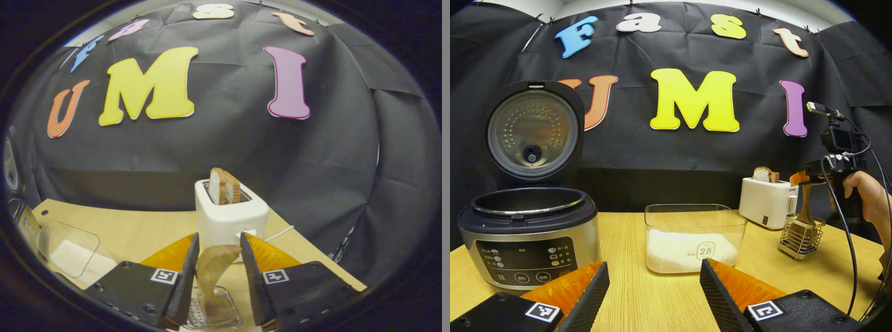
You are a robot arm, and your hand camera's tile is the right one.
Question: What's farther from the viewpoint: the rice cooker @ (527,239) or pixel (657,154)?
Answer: Pixel (657,154).

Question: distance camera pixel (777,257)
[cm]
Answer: About 32 centimeters.

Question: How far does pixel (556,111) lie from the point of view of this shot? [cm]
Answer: About 31 centimeters.

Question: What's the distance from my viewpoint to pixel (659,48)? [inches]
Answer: About 27 inches.

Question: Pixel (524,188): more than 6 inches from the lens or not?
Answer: Yes.

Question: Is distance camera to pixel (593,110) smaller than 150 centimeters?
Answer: Yes.

